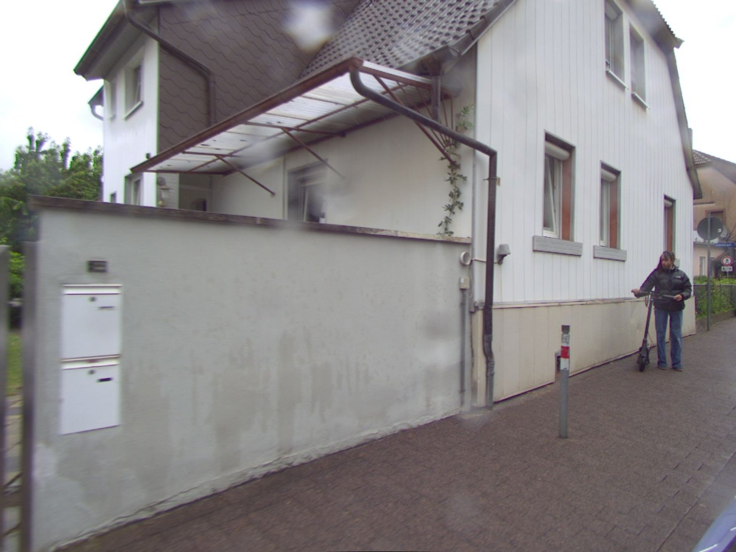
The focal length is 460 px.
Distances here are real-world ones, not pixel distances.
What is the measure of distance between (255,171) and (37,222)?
16289mm

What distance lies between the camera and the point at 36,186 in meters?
19.7

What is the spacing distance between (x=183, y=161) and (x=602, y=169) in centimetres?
658

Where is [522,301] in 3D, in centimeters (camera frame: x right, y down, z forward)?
(176, 27, 514)

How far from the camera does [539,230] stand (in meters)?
5.44

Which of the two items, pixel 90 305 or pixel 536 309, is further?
pixel 536 309

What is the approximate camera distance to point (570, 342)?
5.89m

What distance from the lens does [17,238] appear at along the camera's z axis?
1965 cm

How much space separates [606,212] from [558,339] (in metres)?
3.12

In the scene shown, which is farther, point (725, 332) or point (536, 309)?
point (725, 332)

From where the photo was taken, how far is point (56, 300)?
2.54m

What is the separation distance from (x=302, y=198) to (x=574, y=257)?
4110 millimetres

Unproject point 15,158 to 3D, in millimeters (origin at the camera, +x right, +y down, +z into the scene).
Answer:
(-15695, -5060, 20893)

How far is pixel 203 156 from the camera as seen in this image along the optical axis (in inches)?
281

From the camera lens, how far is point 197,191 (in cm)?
979

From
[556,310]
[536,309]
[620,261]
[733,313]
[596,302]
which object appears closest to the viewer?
[536,309]

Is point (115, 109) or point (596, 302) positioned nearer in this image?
point (115, 109)

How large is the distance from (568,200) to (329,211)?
131 inches

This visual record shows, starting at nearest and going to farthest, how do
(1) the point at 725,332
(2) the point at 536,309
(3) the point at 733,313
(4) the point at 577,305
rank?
(2) the point at 536,309
(4) the point at 577,305
(1) the point at 725,332
(3) the point at 733,313

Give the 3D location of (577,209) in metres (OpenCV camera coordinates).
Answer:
(2.89, -0.89, 6.17)

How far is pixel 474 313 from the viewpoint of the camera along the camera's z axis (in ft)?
15.0

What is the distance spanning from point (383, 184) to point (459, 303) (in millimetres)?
1846

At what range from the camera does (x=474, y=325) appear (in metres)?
4.59
